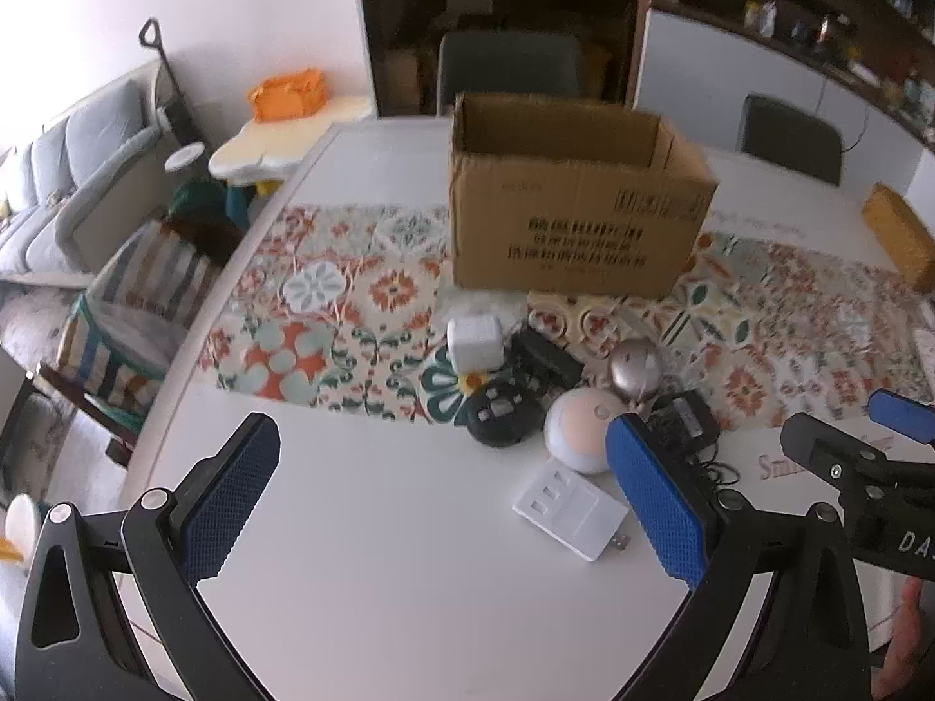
Query: 0.02 meters of clearance, enough for the white cube charger at (473, 338)? Reply YES or NO.
Result: NO
Query: Could you tell me how far apart the white adapter at (563, 503) and the cardboard box at (570, 196) really are (meters)?
Result: roughly 0.233 meters
Query: Which is further into the scene, the white adapter at (563, 503) or the white cube charger at (473, 338)?
Result: the white cube charger
